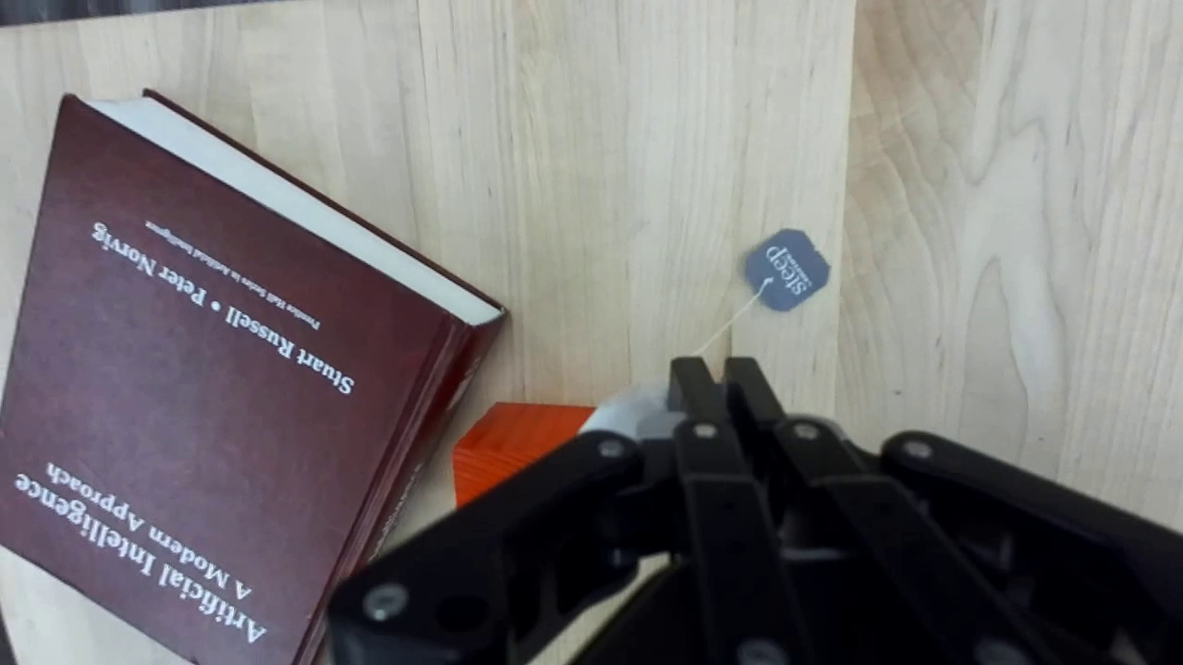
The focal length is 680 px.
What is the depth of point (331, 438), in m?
0.292
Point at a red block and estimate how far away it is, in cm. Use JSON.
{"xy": [518, 434], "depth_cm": 27.8}
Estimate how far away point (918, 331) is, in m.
0.266
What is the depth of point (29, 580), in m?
0.411
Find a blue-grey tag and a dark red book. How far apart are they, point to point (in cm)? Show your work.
Blue-grey tag: at (786, 270), depth ~ 27.0 cm
Dark red book: at (212, 369), depth ~ 29.7 cm
Offset in the image plane ~ 24.7 cm
Depth offset = 29.7 - 27.0 = 2.7 cm
Straight-line distance = sqrt(offset in the image plane**2 + depth offset**2) = sqrt(24.7**2 + 2.7**2) = 24.8 cm
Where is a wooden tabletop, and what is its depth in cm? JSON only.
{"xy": [970, 388], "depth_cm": 26.7}
